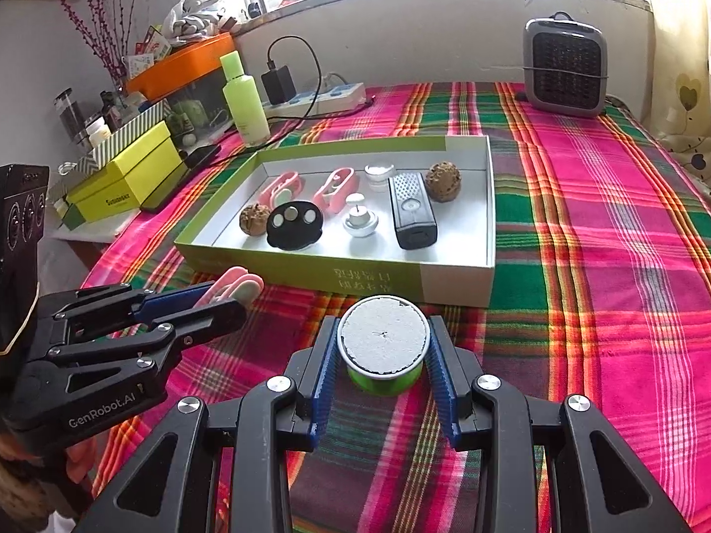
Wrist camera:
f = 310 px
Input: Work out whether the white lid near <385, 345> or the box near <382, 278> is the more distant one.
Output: the box
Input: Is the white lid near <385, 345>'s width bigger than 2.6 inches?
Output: no
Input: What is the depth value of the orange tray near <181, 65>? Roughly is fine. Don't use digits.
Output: seventeen inches
